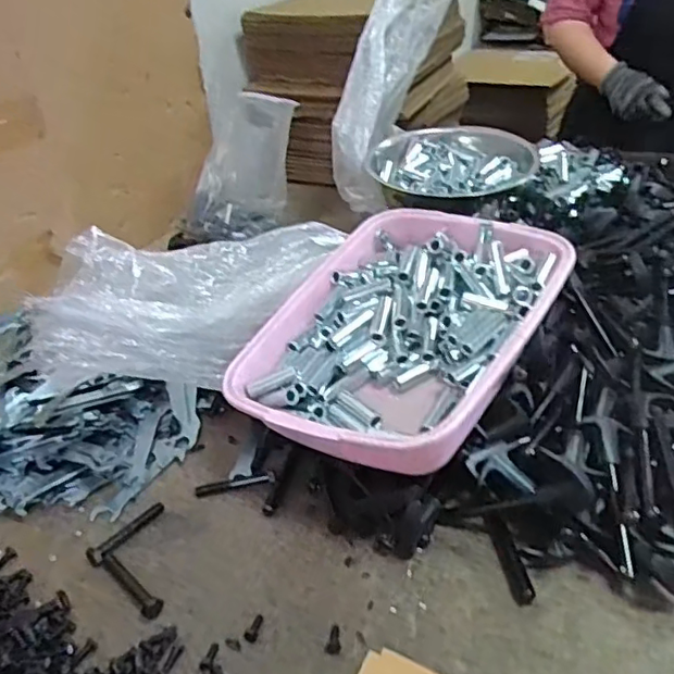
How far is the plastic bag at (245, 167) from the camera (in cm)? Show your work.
Edge pixels: (275, 96), (224, 240)
Actual span ≈ 25.8 cm
Span in pixels = √((275 - 224)² + (240 - 96)²) = 153 px
Focal length ≈ 650 px
Depth = focal length × actual span / span in pixels = 650 × 25.8 / 153 = 109.6 cm
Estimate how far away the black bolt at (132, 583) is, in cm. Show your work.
Edge pixels: (102, 560), (159, 614)
Actual span ≈ 6.2 cm
Span in pixels = √((159 - 102)² + (614 - 560)²) = 79 px
Depth = focal length × actual span / span in pixels = 650 × 6.2 / 79 = 51.0 cm
